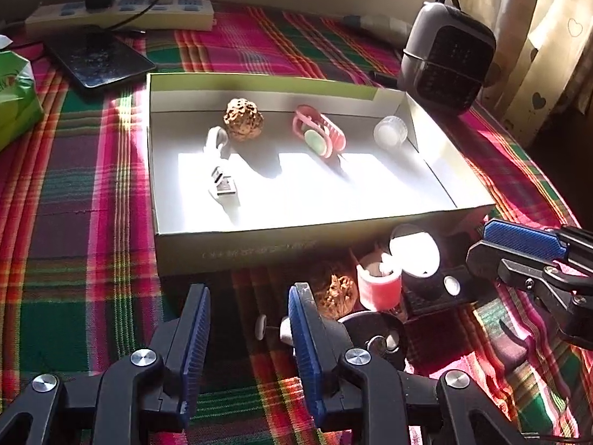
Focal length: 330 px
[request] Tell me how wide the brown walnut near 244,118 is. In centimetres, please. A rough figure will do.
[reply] ~3 cm.
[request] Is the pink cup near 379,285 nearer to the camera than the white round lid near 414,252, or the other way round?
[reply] The pink cup.
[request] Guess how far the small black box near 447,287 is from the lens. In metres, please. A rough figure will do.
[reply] ~0.16 m.
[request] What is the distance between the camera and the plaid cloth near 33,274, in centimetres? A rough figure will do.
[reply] ~15 cm.
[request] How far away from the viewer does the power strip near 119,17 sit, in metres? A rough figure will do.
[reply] ~0.35 m.
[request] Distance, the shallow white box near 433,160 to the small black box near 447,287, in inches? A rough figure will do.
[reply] ~6 in.
